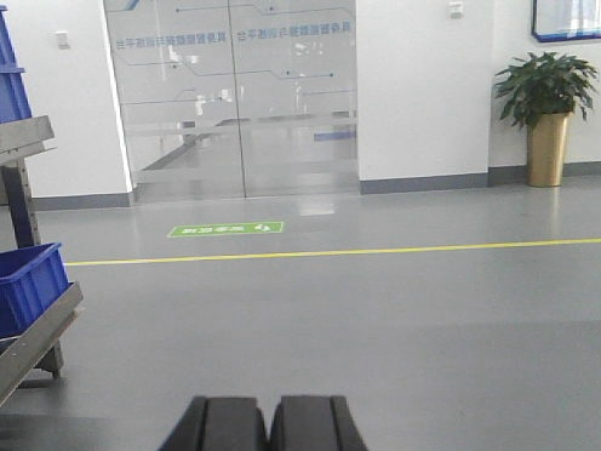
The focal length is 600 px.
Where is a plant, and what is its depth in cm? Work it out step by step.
Pixel: (550, 84)
Edges: (543, 54), (551, 113)
Size in the image = √((551 - 543)² + (113 - 54)²) = 60 px
Real size ≈ 41.5 cm
Distance = focal length × real size / size in the image = 600 × 41.5 / 60 = 415.0 cm
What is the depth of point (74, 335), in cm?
242.6
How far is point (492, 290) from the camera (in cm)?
253.3
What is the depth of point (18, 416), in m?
1.888
